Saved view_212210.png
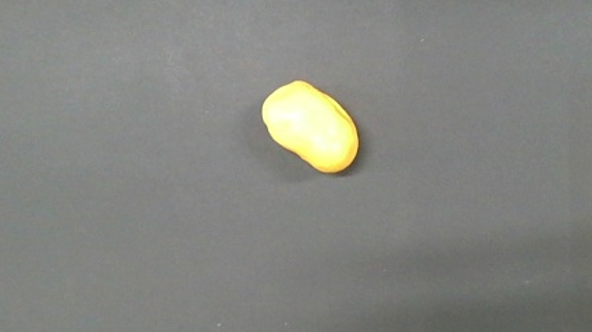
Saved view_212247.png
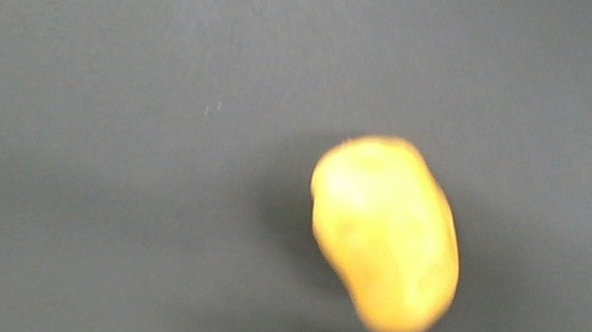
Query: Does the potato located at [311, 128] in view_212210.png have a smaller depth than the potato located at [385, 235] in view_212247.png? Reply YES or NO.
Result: NO.
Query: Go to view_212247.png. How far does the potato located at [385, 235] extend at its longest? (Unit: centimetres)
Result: 8.9 centimetres.
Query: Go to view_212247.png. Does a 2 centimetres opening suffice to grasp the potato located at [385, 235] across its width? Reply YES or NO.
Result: NO.
